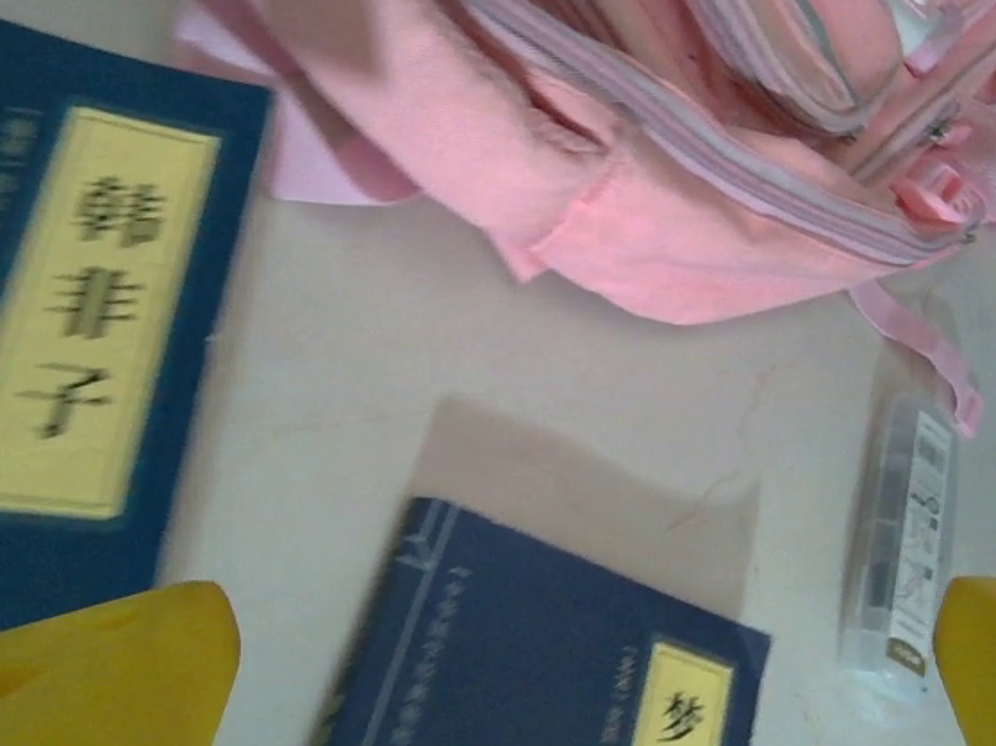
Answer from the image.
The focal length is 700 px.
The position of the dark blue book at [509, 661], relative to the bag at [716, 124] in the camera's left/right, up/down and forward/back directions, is 58 mm left, 150 mm down and 8 mm back.
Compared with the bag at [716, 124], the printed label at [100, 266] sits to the left in the photo.
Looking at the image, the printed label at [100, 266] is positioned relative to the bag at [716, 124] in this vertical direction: down.
